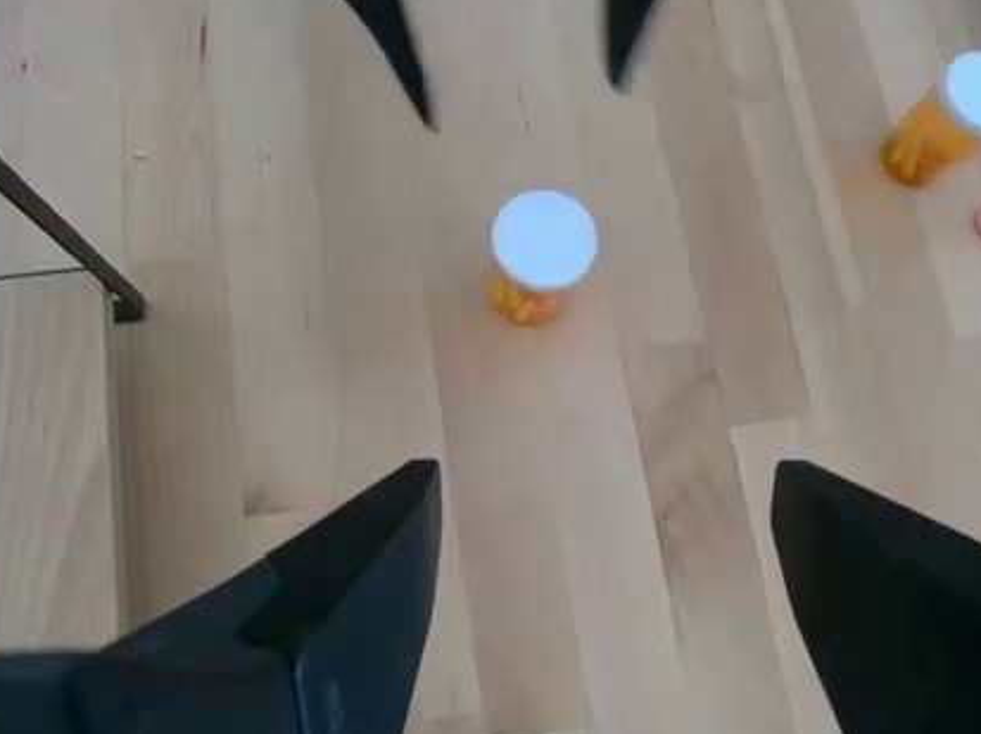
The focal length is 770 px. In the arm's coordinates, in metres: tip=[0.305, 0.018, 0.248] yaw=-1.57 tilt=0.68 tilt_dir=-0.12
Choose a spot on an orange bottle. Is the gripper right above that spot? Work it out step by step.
Orange bottle: pixel (538, 262)
Where the gripper would land: (505, 587)
Gap right in the image ≈ 0.008 m
Gap up in the image ≈ 0.130 m
Image right, in the arm's axes = (cos(yaw), sin(yaw)) = (cos(-1.57), sin(-1.57)) = (0.001, -1.000)
Image up, in the arm's axes = (-sin(yaw), cos(yaw)) = (1.000, 0.001)
Move = gap right × image right + gap up × image up = 0.008 × (0.001, -1.000) + 0.130 × (1.000, 0.001) = (0.130, -0.008) m
New position = tip + move = (0.305, 0.018) + (0.130, -0.008) = (0.435, 0.010) m
Length of the move = √(0.130² + (-0.008)²) = 0.130 m
Lined up (within 0.02 m)? 0.130 ≥ 0.02, so no
